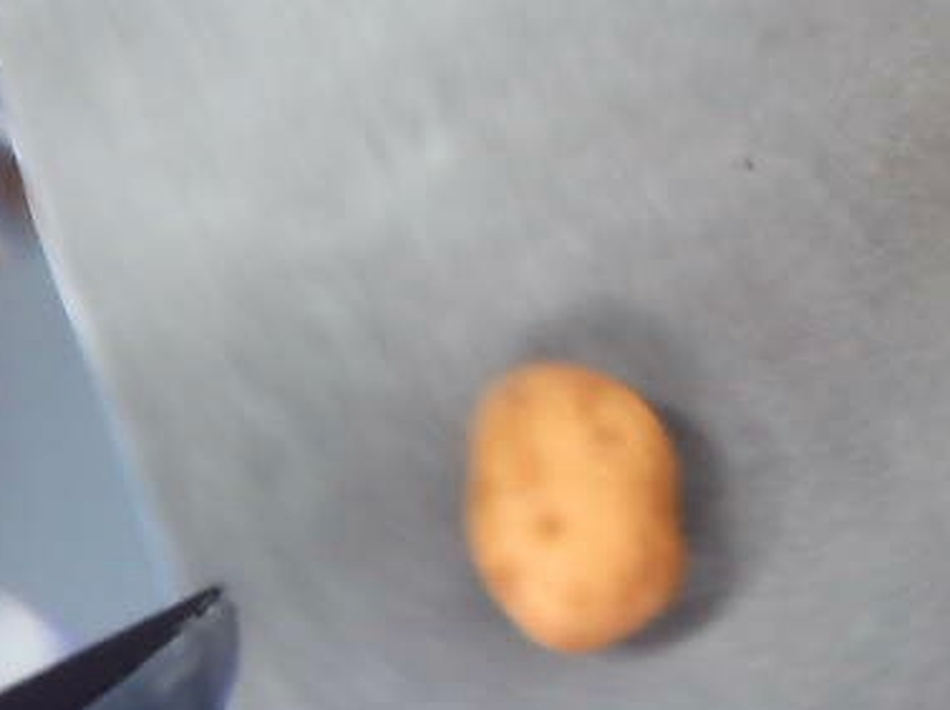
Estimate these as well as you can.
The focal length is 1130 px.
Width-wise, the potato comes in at 6.5 centimetres.
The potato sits 31.4 centimetres from the camera.
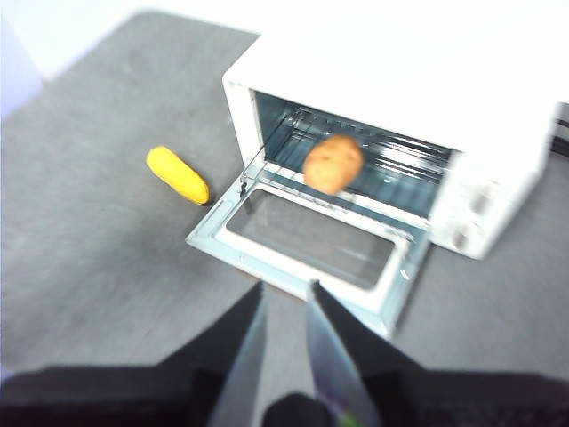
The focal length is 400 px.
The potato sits 48.2 centimetres from the camera.
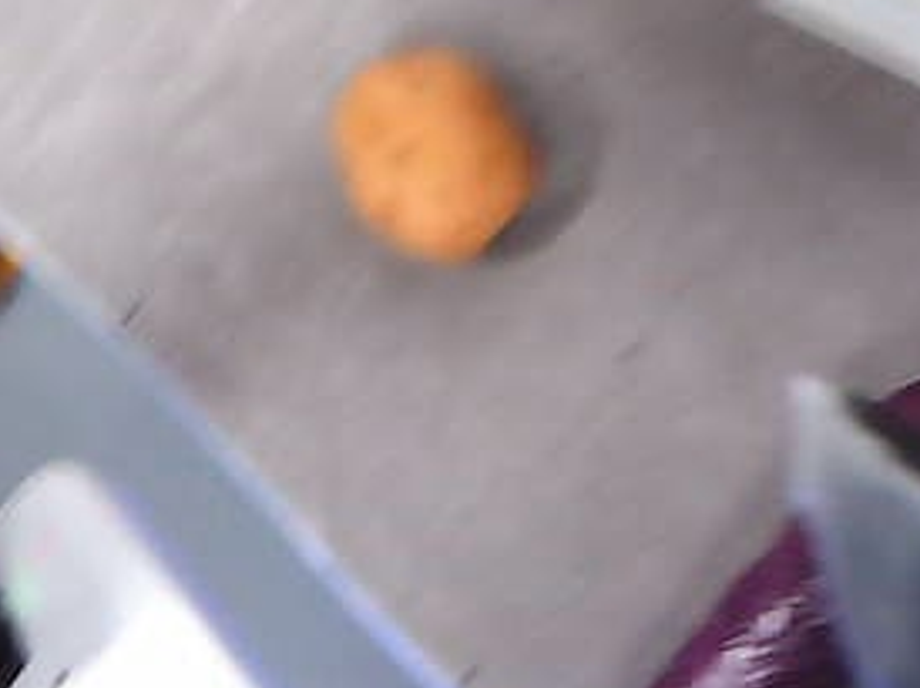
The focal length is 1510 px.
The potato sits 51.3 centimetres from the camera.
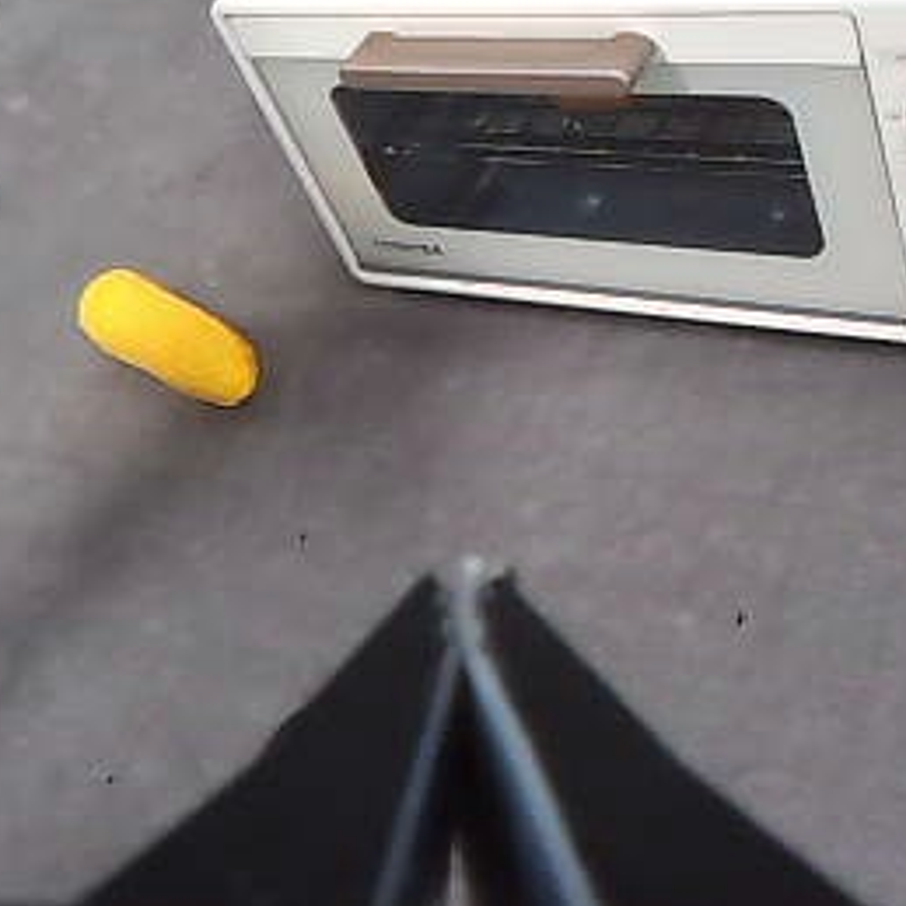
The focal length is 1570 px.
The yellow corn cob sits 80.3 centimetres from the camera.
